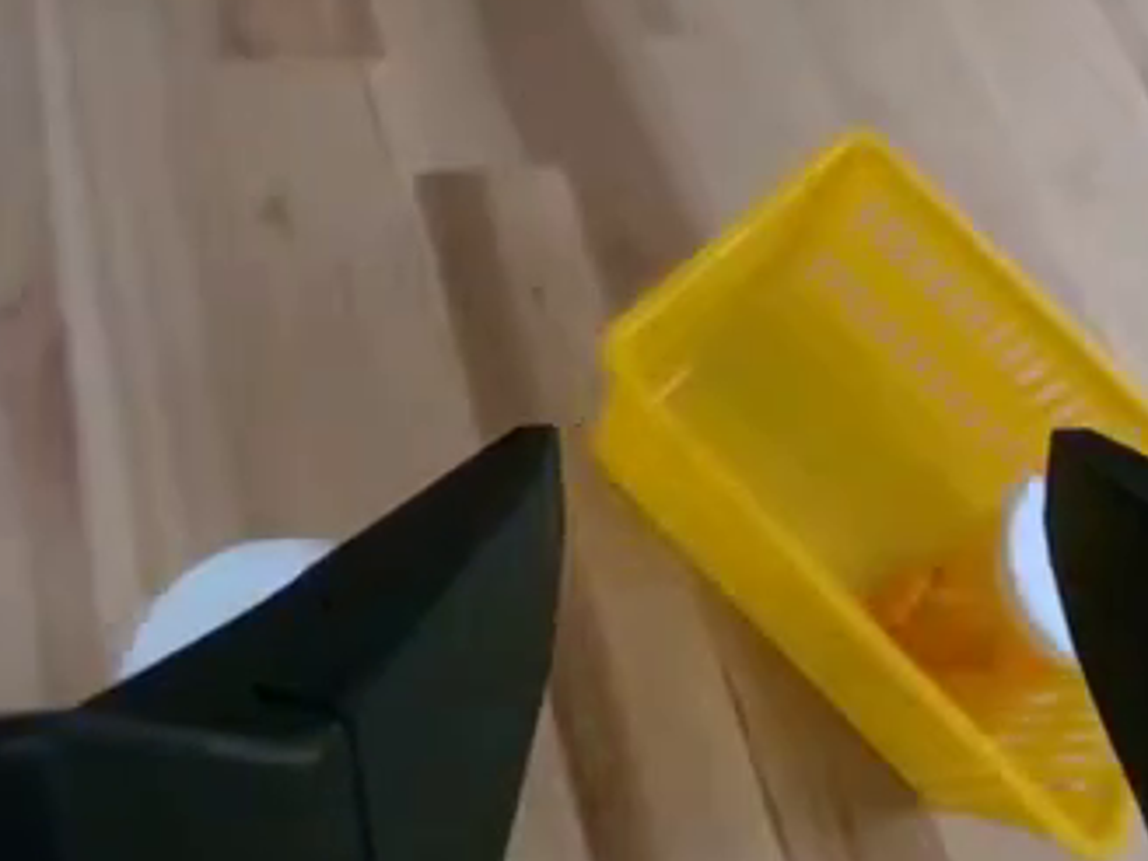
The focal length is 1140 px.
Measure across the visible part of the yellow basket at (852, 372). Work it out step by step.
True size: about 11.3 cm
Edges: (793, 657), (1097, 358)
Apparent size = sqrt((1097 - 793)^2 + (657 - 358)^2) = 426 px
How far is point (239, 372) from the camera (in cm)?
26.7
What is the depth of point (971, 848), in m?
0.284
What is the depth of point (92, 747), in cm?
3.8
